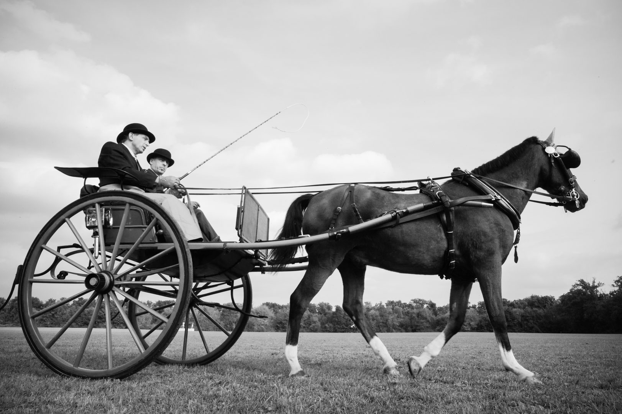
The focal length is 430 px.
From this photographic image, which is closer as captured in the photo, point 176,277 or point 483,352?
point 176,277

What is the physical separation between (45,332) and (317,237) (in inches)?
828

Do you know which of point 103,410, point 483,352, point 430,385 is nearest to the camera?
point 103,410

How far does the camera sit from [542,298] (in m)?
45.0

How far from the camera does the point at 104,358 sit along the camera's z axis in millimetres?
6961

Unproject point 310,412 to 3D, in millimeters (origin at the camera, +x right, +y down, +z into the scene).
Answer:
(-6, 1697, 3586)

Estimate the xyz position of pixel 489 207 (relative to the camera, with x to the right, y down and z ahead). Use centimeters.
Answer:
(229, 0, 557)

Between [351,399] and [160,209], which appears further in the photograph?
[160,209]

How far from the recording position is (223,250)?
209 inches

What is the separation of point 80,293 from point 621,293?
155 ft

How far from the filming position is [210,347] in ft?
40.9

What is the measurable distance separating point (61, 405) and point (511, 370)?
4.69 meters

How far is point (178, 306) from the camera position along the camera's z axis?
4.67m

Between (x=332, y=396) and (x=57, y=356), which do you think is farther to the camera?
(x=57, y=356)

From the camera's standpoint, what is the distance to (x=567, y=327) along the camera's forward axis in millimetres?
38719

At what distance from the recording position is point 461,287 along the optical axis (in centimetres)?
608

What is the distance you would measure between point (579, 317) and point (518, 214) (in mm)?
40696

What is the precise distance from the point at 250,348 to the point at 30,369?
7.41m

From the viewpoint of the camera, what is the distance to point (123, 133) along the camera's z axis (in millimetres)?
6238

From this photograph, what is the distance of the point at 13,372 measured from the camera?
5.20 metres

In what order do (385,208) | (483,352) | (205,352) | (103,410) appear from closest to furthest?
(103,410), (385,208), (205,352), (483,352)

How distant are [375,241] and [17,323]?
43.8 meters

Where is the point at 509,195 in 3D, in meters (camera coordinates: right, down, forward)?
(2.74, -0.16, 6.00)
